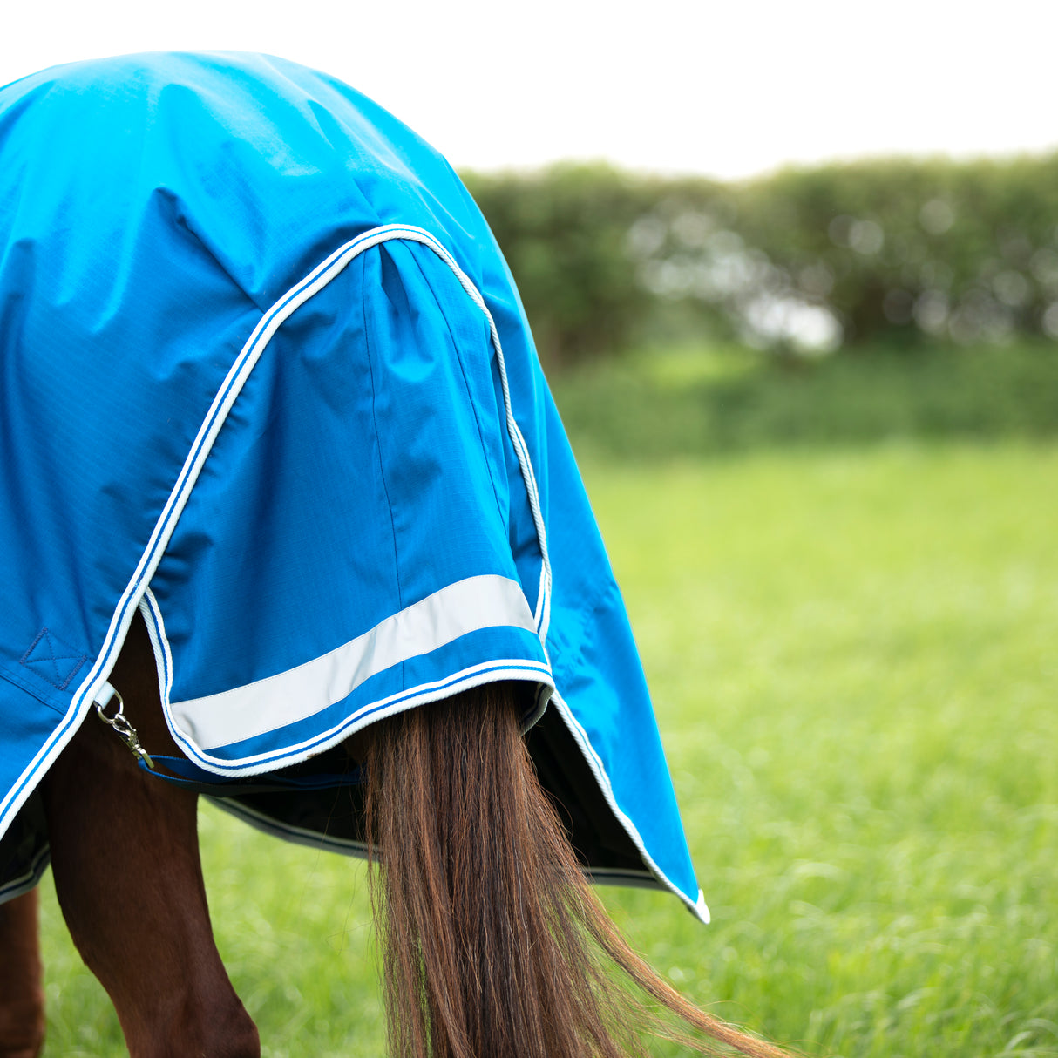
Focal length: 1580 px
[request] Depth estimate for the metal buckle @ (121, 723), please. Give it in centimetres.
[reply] 140.1 centimetres.
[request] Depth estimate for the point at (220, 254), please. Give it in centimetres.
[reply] 136.4 centimetres.
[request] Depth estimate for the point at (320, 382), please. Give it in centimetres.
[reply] 136.7 centimetres.
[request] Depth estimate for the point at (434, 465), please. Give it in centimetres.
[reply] 133.8 centimetres.
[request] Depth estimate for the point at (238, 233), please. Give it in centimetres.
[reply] 137.8 centimetres.
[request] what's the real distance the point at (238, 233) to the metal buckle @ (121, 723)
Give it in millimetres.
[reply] 446 millimetres.
